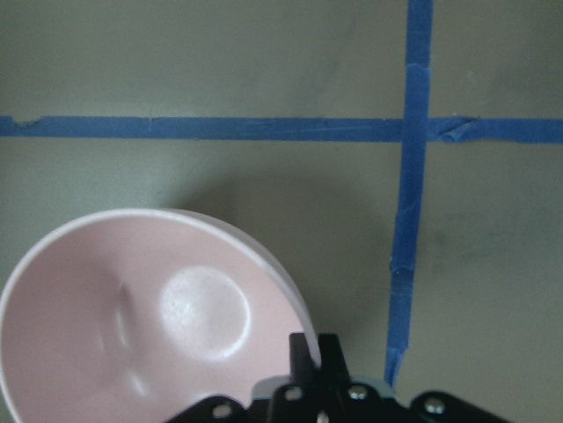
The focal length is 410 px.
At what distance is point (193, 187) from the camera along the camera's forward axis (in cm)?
19.2

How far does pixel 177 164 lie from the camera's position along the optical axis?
0.191 metres

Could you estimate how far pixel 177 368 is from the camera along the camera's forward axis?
0.189 metres

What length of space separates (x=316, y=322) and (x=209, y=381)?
56mm

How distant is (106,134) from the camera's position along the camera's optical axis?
19.3 cm

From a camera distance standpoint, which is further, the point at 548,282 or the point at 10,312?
the point at 548,282

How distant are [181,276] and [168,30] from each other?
109mm

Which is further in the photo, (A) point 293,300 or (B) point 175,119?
(B) point 175,119

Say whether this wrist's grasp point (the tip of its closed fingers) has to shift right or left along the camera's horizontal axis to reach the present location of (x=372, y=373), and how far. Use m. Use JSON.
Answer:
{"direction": "right", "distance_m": 0.031}

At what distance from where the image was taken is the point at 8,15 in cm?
18.9

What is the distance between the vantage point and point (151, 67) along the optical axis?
0.184 m

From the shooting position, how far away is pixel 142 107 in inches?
7.41

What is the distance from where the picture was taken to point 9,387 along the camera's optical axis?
0.144m

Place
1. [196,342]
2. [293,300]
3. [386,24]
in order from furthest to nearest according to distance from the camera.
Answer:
[196,342]
[386,24]
[293,300]

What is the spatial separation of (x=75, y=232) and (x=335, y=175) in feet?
0.349

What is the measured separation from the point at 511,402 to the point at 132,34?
0.242 meters

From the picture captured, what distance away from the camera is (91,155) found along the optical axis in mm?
196

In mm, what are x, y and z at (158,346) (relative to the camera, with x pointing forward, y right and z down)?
(189, -57, 62)

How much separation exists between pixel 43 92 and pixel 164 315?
0.394 feet

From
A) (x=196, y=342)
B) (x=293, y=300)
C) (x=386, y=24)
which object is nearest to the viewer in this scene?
(x=293, y=300)

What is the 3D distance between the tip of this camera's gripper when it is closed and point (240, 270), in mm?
47

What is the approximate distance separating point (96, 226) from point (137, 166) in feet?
0.178

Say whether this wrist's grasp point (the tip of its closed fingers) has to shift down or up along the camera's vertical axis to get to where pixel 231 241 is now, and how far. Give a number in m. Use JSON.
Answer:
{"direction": "up", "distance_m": 0.048}

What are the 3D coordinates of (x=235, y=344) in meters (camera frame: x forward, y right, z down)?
(0.187, -0.022, 0.060)

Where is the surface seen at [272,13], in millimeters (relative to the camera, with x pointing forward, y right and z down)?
(173, -4, -85)

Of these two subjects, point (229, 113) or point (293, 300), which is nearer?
point (293, 300)

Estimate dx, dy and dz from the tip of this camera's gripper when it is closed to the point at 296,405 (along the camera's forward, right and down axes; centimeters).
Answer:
(-5.2, -0.9, -0.7)
